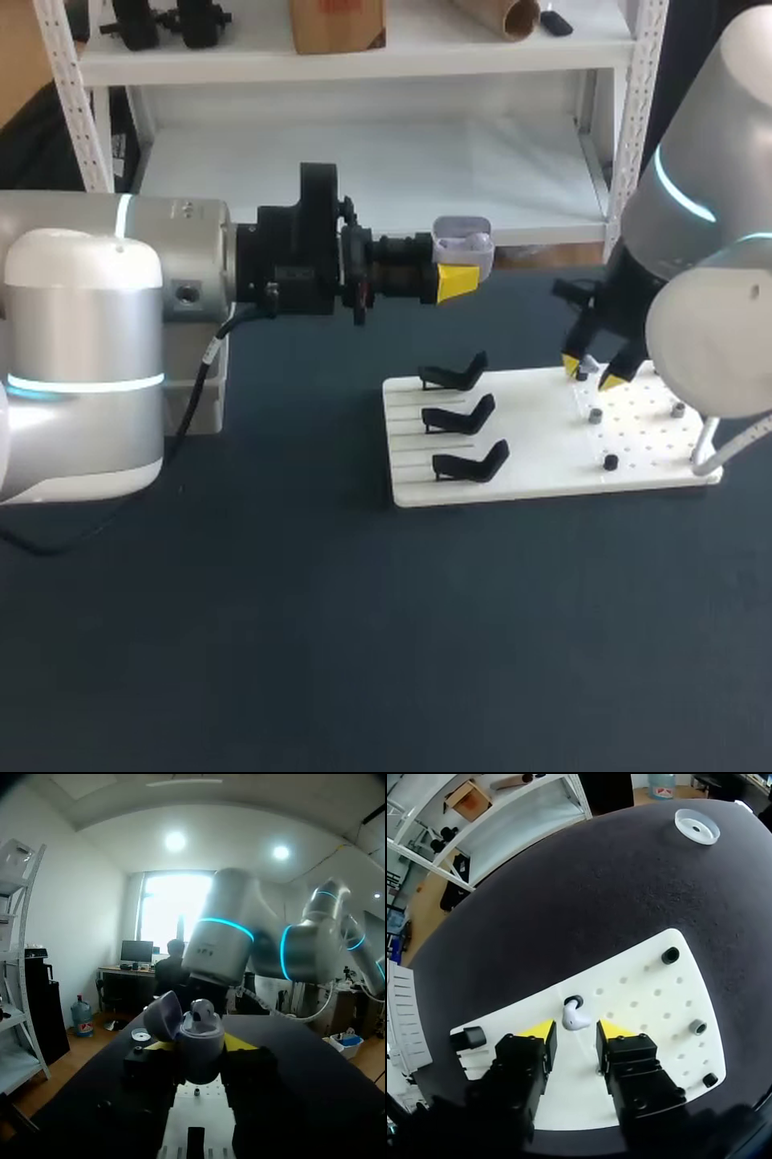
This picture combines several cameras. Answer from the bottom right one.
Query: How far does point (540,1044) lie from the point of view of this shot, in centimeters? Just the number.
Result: 8.5
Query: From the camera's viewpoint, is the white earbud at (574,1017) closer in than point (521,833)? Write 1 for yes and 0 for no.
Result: 1
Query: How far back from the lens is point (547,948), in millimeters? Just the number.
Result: 153
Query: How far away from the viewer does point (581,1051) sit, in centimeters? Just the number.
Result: 13.0
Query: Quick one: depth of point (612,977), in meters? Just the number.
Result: 0.129
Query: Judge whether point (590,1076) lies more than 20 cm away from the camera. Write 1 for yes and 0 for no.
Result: 0
